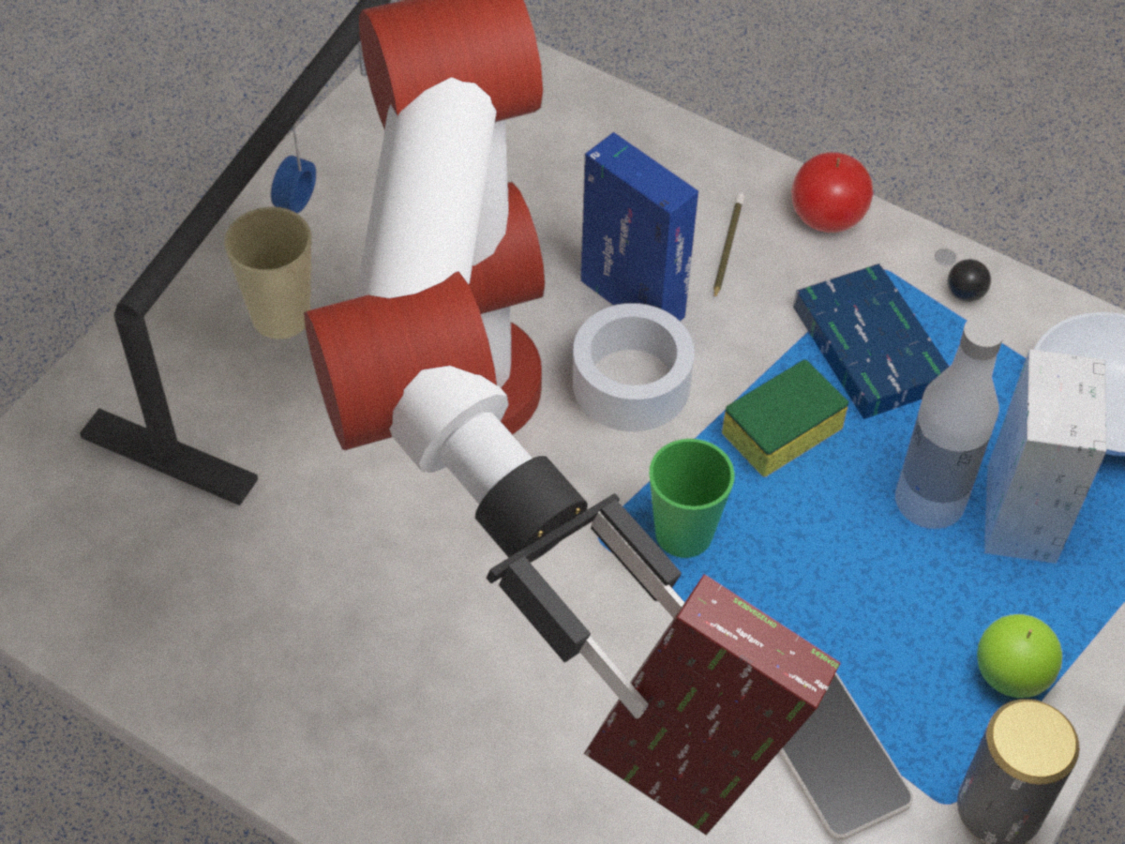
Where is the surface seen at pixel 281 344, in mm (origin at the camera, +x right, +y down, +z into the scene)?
(-254, -70, 1666)

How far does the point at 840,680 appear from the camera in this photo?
57.78 inches

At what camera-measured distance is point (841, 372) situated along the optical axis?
1638 mm

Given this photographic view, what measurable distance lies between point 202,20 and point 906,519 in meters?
1.74

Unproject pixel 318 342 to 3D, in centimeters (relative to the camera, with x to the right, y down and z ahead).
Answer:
(-16.1, -5.2, 121.4)

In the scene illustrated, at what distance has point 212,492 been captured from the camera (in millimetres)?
1567

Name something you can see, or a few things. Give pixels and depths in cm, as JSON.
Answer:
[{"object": "ball", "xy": [968, 280], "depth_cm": 167.5}]

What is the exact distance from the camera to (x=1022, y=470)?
4.738 feet

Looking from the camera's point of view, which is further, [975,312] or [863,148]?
[863,148]

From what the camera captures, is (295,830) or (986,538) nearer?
(295,830)

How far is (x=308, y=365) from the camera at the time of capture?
165.3 centimetres

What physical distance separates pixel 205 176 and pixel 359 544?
1.29 metres

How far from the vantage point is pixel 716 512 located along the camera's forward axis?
1481 millimetres

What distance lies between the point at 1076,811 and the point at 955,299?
0.75 m

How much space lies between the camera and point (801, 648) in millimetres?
1100

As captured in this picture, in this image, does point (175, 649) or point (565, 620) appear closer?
point (565, 620)

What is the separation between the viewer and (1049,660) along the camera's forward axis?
142.9cm

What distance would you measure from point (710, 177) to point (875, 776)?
2.096ft
